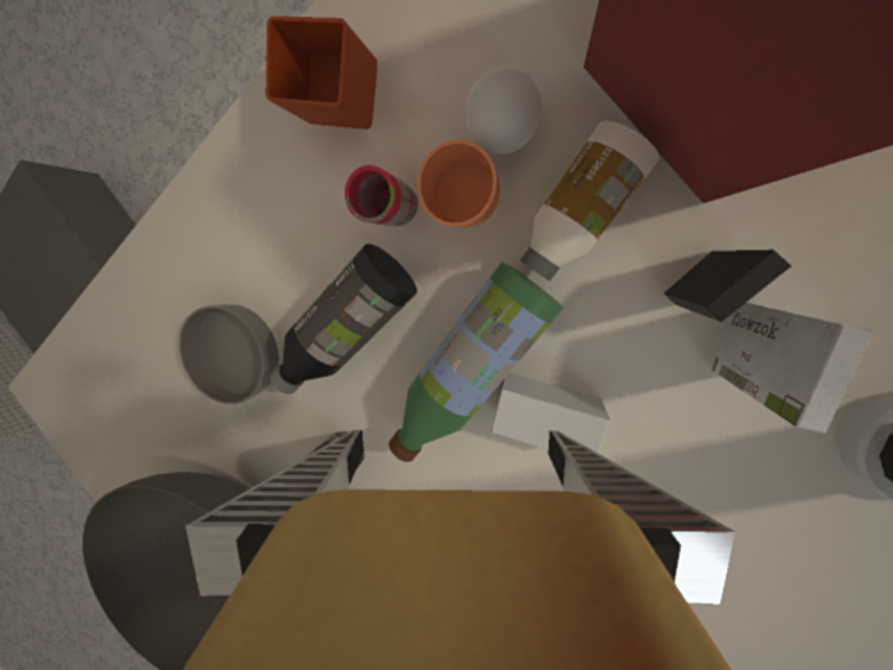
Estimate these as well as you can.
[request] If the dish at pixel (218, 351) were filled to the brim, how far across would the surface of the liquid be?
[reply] 11 centimeters
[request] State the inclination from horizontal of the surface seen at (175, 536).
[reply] 42 degrees
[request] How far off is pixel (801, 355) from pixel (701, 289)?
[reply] 6 centimeters
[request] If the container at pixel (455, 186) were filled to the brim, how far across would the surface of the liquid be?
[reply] 6 centimeters
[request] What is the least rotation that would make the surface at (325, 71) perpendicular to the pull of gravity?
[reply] 0 degrees
